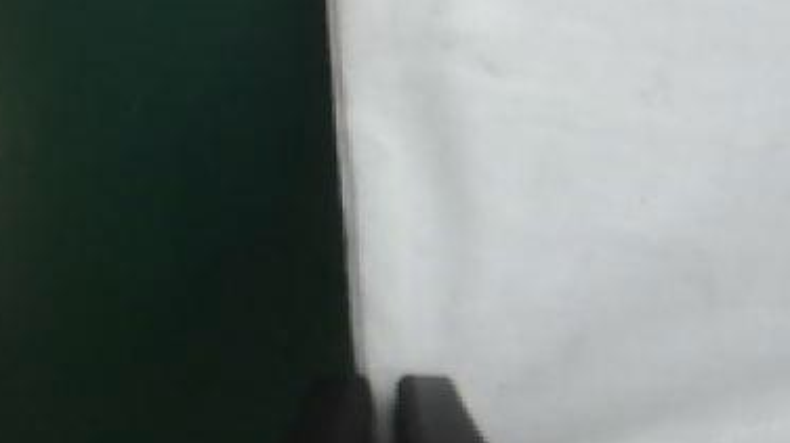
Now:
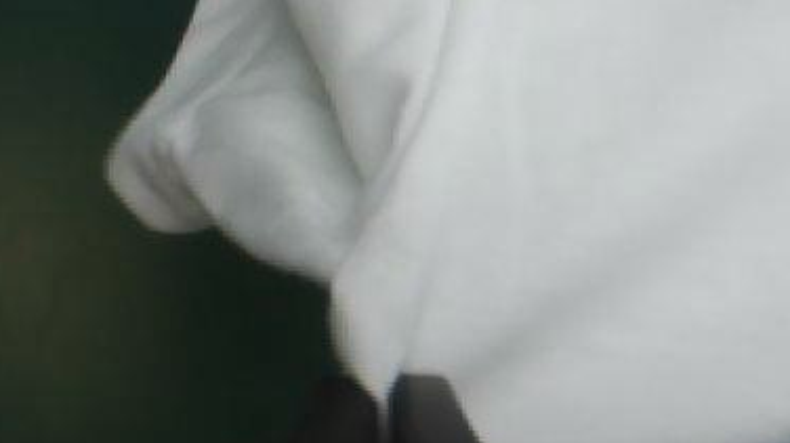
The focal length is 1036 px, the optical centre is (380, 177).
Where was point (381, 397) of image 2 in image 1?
on the gripper
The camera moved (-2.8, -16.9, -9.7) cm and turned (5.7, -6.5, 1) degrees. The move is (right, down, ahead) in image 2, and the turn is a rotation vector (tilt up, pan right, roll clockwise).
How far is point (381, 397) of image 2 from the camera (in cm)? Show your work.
Same point in image 1: it moves with the camera, so can't triangulate
Estimated depth ≈ 10.9 cm
